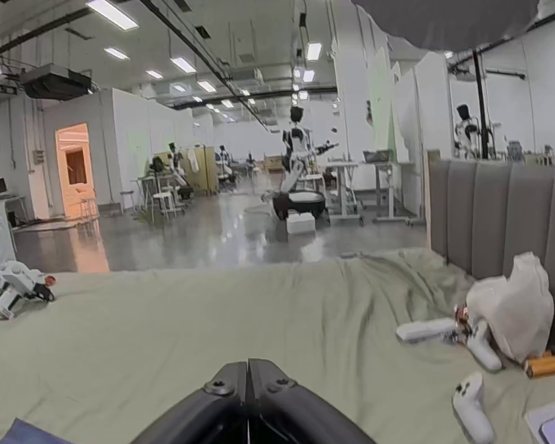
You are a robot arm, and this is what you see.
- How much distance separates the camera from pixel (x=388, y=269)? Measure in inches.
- 40.7 inches.
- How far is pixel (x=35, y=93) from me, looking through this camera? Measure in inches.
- 222.6 inches.
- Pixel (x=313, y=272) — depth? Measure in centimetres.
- 109.8 centimetres.
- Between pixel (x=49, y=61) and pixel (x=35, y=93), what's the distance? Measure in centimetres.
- 86.8 centimetres.
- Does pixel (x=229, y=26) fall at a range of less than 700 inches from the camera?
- Yes.
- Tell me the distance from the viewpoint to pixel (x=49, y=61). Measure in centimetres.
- 566.8 centimetres.
